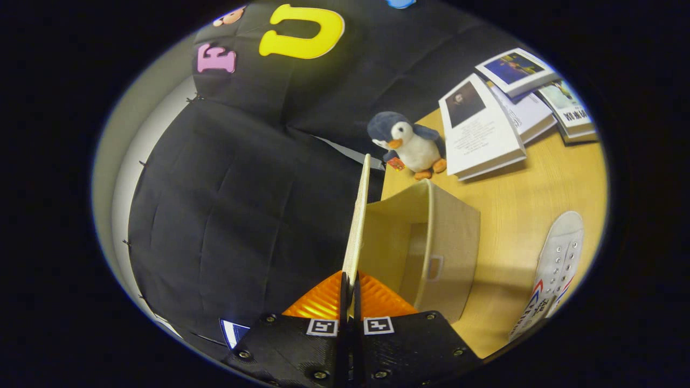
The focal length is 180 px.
- Estimate depth: the point at (361, 83). (in centimeters) Just the number.
= 53.4
- If I drew a straight line from the beige fabric storage box near (450, 253) to the plush penguin near (410, 143), how long would it be (centimeters)? Just the number.
= 29.6
- Tell which is farther away: the beige fabric storage box near (450, 253) or the point at (257, 237).
= point at (257, 237)
- Which is the more faraway one, the point at (319, 117) or the plush penguin near (410, 143)?
= point at (319, 117)
- Relative to the camera, is the point at (410, 129) farther off than the point at (310, 73)? (yes/no)
= no
- Along the camera's viewing axis, how much farther is the point at (442, 154) than the point at (489, 124) (centimeters)? Just the number.
= 21.1
- What's the length of the vector from the point at (310, 73) to the point at (257, 237) (centimeters)? Just the number.
= 90.4
